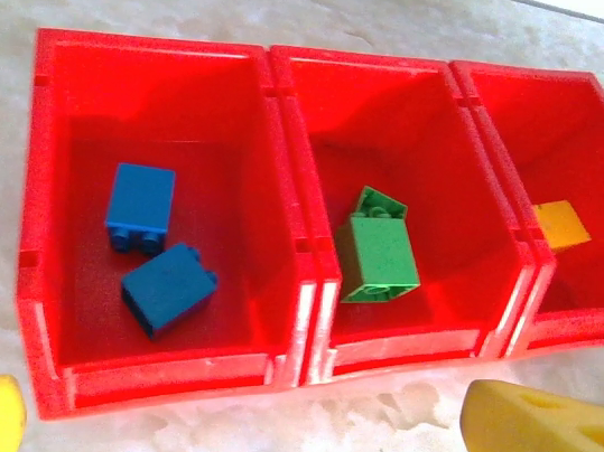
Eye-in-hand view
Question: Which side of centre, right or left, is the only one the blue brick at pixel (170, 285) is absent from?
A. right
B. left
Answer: A

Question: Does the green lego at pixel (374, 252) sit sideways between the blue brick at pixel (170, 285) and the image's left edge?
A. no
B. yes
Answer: A

